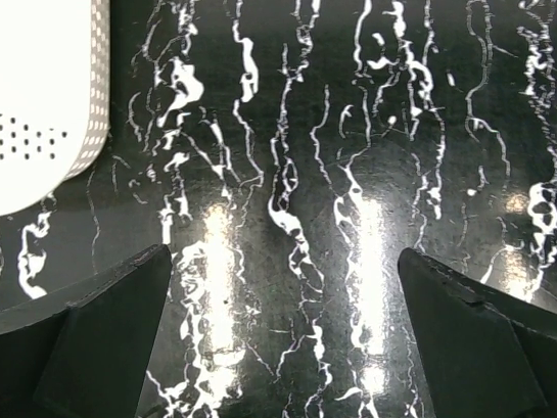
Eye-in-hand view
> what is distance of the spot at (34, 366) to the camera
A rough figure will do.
It's about 7 cm away.
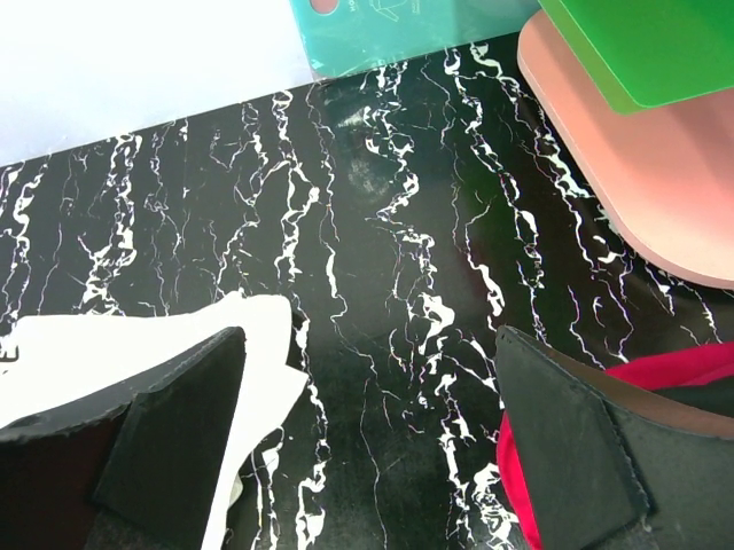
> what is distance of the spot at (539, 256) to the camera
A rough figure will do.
It's about 41 cm away.
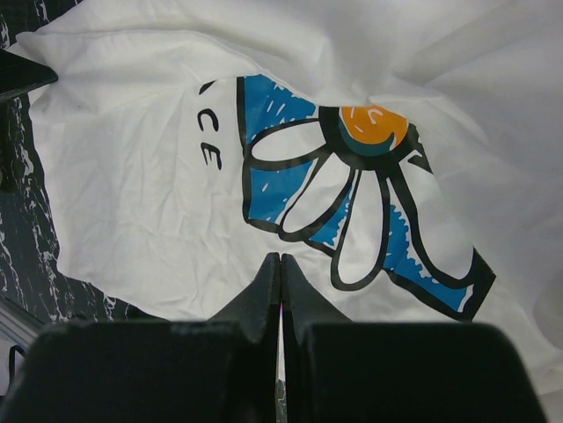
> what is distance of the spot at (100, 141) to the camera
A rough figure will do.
It's about 36 cm away.
